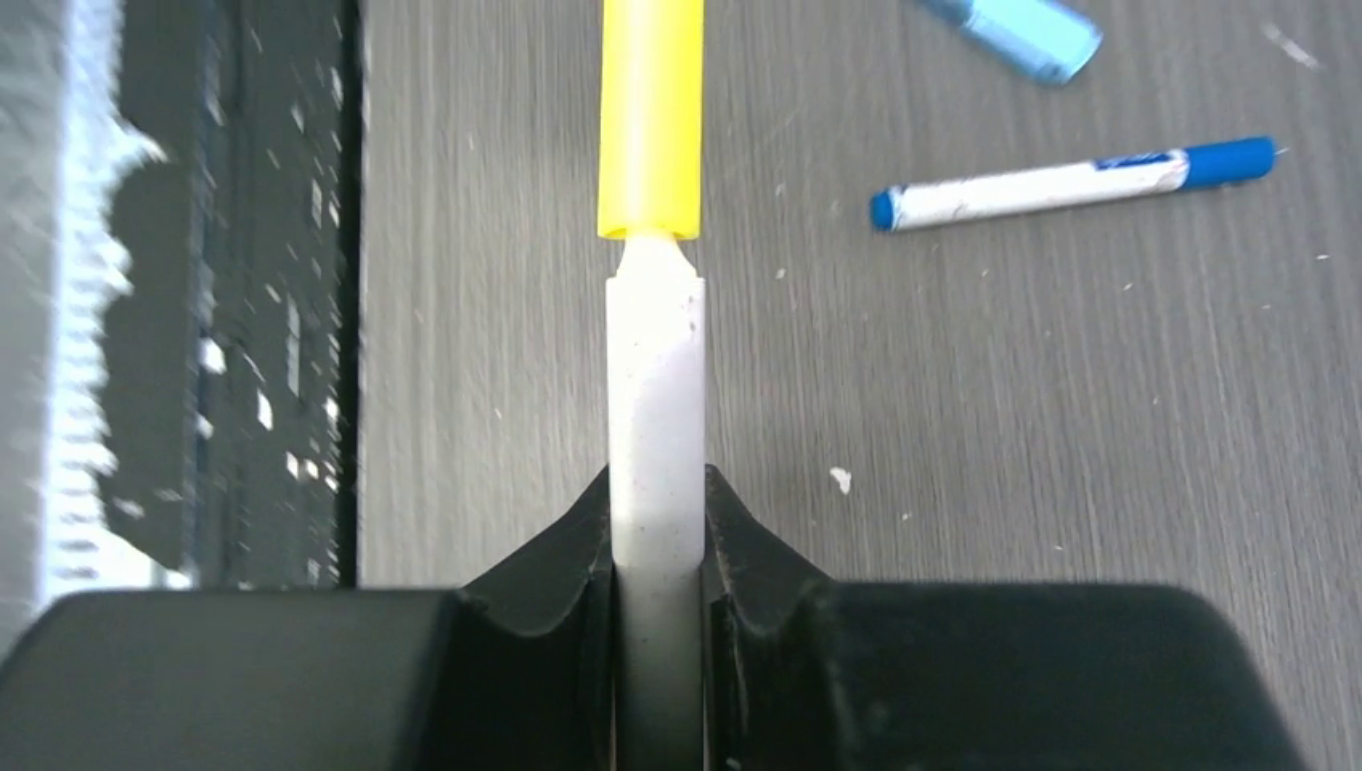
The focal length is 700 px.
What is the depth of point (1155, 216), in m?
0.264
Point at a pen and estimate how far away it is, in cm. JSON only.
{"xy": [656, 368], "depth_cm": 8.3}
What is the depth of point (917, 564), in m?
0.258
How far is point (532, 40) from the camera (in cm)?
29.4
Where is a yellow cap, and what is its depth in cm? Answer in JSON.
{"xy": [651, 111], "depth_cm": 7.9}
